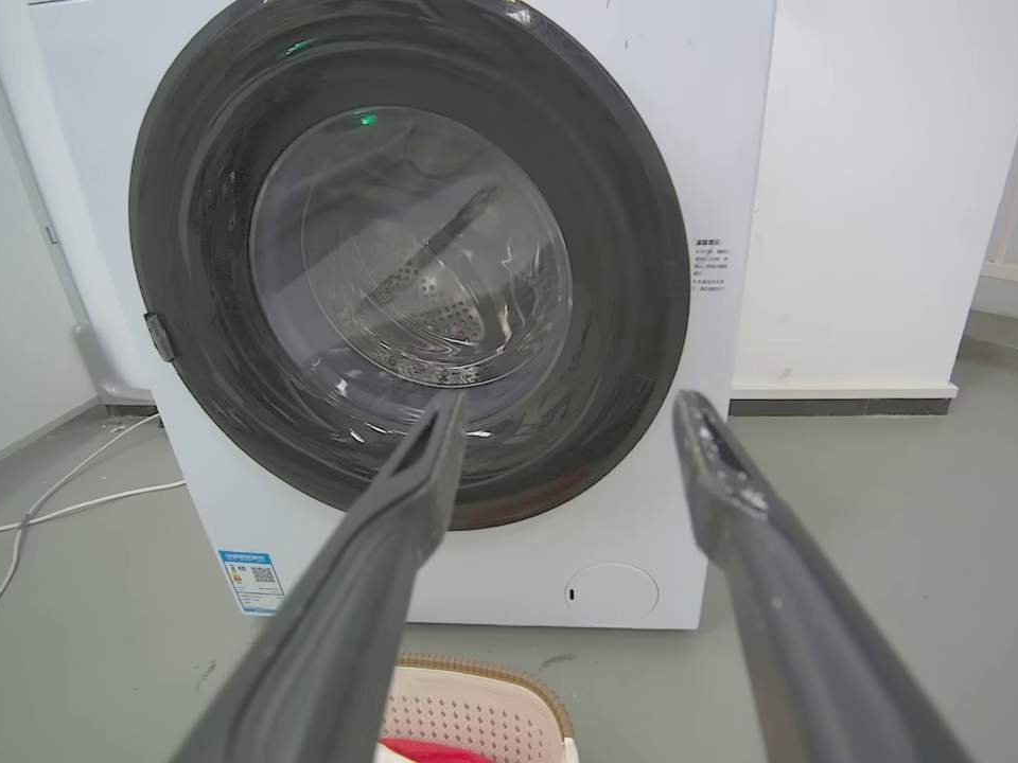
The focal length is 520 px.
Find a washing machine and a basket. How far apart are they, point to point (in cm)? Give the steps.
Washing machine: at (416, 189), depth ≈ 46.6 cm
Basket: at (472, 706), depth ≈ 51.6 cm
Offset in the image plane ≈ 50.2 cm
Depth offset = 51.6 - 46.6 = 5.0 cm
Distance = √(offset in the image plane² + depth offset²) = √(50.2² + 5.0²) = 50.4 cm
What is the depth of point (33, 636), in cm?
71.1
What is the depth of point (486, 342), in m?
0.537
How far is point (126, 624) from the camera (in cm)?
73.4
